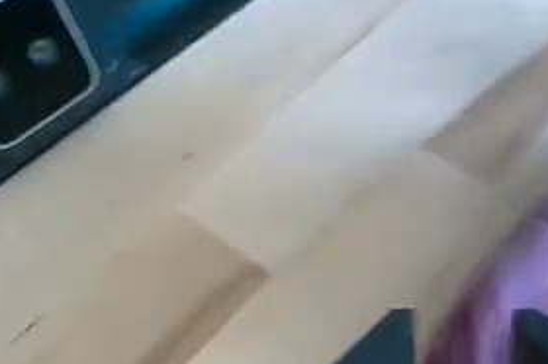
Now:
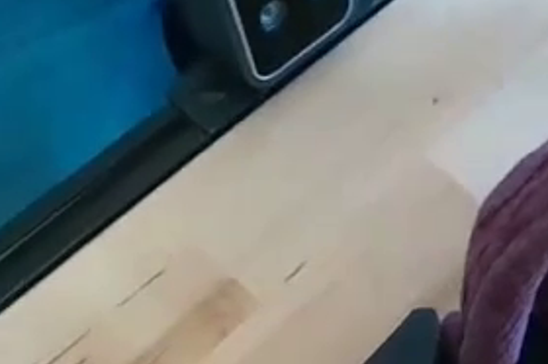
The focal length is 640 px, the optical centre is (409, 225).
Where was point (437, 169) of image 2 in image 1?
[183, 216]
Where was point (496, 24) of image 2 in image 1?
[251, 83]
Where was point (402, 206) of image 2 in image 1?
[144, 255]
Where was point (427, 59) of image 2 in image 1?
[182, 120]
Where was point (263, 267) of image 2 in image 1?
out of view
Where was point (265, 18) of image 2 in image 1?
out of view
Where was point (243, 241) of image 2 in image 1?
out of view
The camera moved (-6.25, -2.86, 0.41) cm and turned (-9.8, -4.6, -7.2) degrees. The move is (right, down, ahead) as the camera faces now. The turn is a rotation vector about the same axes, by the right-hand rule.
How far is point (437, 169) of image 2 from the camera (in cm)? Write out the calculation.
In image 1: (183, 216)
Lens distortion: small
Corrected for the turn = (183, 216) rotated by (9.8, 4.6, 7.2) degrees = (245, 82)
Shift in x = 245 - 437 = -192 px
Pixels from centre = 245 - 409 = -164 px
Depth = (focal length · move right - pixels from centre · move ahead) / shift = (640 · (-6.25) - (-164) · 0.41) / (-192) = (-4000 - (-67.24)) / (-192) = -3932.76 / (-192) = 20.5 cm
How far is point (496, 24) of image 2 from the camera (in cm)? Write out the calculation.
In image 1: (251, 83)
Lens distortion: small
Corrected for the turn = (251, 83) rotated by (9.8, 4.6, 7.2) degrees = (324, -51)
Shift in x = 324 - 496 = -172 px
Pixels from centre = 324 - 409 = -85 px
Depth = (focal length · move right - pixels from centre · move ahead) / shift = (640 · (-6.25) - (-85) · 0.41) / (-172) = (-4000 - (-34.85)) / (-172) = -3965.15 / (-172) = 23.1 cm
